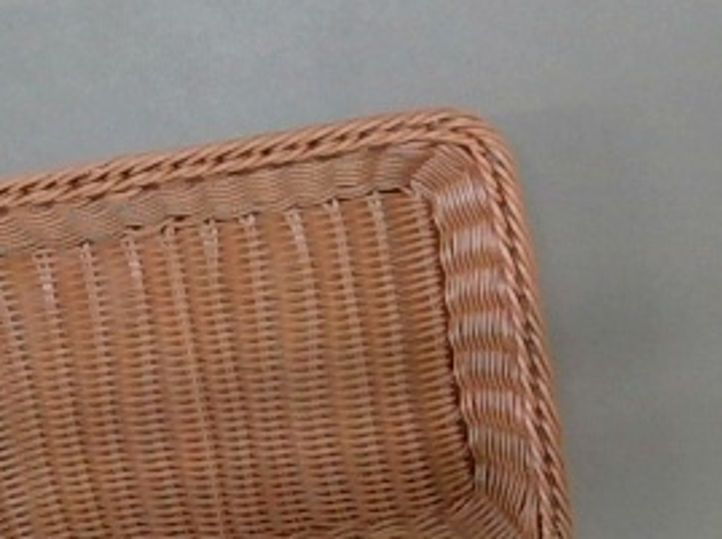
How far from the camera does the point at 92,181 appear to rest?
466 millimetres

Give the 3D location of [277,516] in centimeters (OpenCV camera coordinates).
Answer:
(-4.5, 13.0, 54.9)

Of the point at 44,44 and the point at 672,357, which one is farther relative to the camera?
the point at 672,357

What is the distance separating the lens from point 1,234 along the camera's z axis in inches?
19.65

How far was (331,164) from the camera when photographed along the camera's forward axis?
1.631ft

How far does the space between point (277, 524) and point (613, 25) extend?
1.023 feet

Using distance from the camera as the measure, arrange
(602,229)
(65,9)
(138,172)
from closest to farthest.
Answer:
(138,172)
(65,9)
(602,229)

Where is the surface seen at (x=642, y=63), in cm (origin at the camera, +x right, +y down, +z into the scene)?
(14.4, -10.6, 54.3)

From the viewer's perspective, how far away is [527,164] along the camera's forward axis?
544 millimetres

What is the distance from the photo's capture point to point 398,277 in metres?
0.542

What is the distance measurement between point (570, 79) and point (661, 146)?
2.33 inches

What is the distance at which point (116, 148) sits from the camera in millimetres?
525

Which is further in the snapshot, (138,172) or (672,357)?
(672,357)

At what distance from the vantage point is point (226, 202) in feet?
1.690

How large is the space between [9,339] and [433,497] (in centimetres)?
23.6

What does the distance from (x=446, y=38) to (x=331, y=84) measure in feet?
0.207

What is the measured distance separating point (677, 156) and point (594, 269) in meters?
0.072

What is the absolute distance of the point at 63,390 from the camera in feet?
1.739

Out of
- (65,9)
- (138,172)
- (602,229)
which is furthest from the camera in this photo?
(602,229)

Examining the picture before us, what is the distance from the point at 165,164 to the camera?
0.466 metres

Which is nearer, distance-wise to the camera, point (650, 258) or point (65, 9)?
point (65, 9)

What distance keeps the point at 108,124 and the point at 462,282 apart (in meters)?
0.197

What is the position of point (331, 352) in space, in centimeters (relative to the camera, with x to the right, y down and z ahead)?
(-1.6, 4.3, 54.2)
